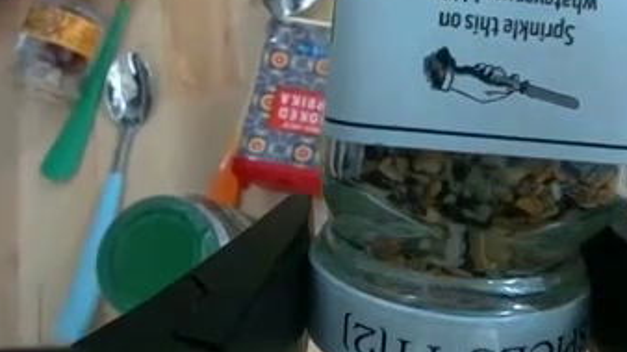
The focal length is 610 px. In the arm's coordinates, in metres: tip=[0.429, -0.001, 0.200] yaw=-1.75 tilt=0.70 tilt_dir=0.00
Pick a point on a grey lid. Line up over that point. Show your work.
Grey lid: pixel (442, 347)
Where the gripper would land: (453, 227)
Gap right in the picture ≈ -0.001 m
Gap up in the picture ≈ -0.019 m
Picture right, in the arm's axes = (cos(yaw), sin(yaw)) = (cos(-1.75), sin(-1.75)) = (-0.178, -0.984)
Picture up, in the arm's axes = (-sin(yaw), cos(yaw)) = (0.984, -0.178)
Move = gap right · picture right + gap up · picture up = -0.001 · (-0.178, -0.984) + (-0.019) · (0.984, -0.178) = (-0.019, 0.004) m
New position = tip + move = (0.429, -0.001) + (-0.019, 0.004) = (0.410, 0.003) m
Distance to move = √((-0.019)² + 0.004²) = 0.019 m
Lined up before moving (within 0.02 m)? 0.019 < 0.02, so yes
